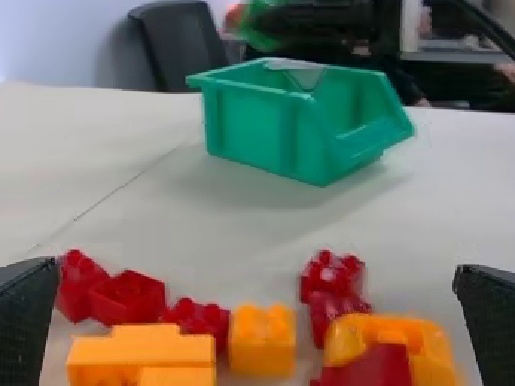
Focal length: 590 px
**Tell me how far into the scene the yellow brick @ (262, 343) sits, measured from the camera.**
Around 278 mm.

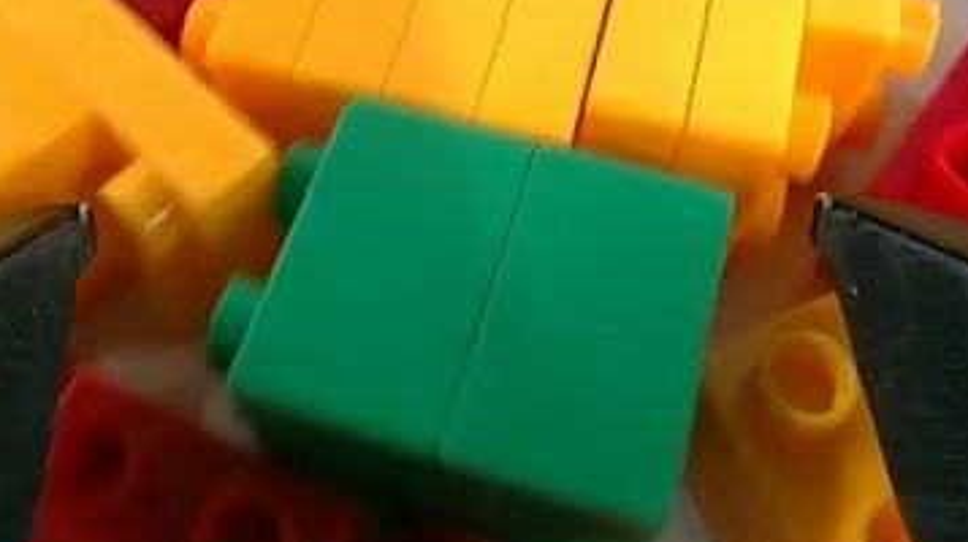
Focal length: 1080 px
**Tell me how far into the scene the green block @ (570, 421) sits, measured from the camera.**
Around 83 mm.

